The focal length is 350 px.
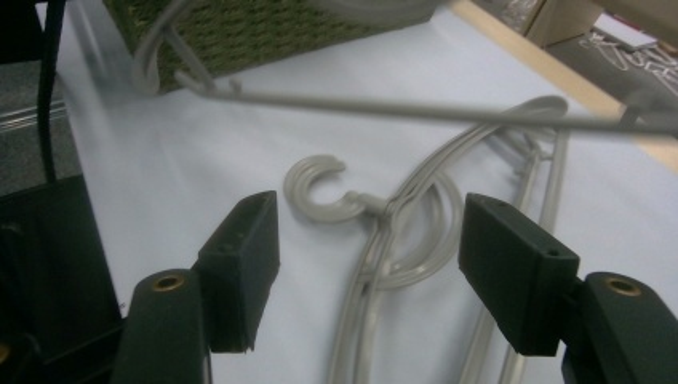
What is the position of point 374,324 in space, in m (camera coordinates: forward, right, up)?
(0.234, 0.025, -0.089)

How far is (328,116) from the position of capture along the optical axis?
352mm

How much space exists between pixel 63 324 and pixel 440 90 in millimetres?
417

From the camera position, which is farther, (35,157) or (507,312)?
(35,157)

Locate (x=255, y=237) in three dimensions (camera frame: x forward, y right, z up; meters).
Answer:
(0.078, -0.019, -0.010)

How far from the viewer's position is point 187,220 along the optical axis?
0.875 feet

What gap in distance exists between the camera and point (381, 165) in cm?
32.0

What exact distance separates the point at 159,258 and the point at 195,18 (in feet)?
0.71

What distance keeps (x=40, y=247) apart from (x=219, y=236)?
0.34 meters

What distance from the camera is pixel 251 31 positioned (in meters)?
0.35

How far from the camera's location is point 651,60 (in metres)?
1.71

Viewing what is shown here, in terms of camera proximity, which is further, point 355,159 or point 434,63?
point 434,63

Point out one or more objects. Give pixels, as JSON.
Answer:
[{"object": "resting hangers", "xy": [384, 240]}]

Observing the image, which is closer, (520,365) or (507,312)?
(507,312)

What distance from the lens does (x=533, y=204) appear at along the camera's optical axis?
31.2 centimetres

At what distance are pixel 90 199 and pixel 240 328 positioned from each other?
26.5 cm

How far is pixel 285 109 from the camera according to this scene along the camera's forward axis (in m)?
0.35

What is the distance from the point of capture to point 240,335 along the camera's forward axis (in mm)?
71
